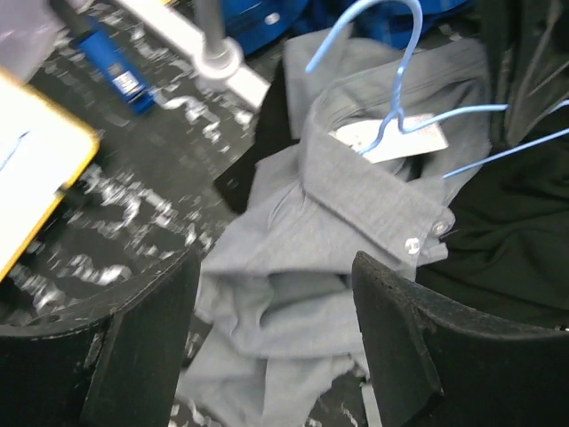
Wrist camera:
Along the gripper's pointing direction, the black cloth at <504, 269> lies ahead of the fingertips by 113 millimetres.
The axial distance from the jaws to the white label at <358, 135> is 191 millimetres.
Distance from the claw tips to the plain grey button-up shirt at <276, 297> is estimated at 160 millimetres.
Taken left-right from the claw, the black cloth at <504, 269> is located 241 millimetres to the right.
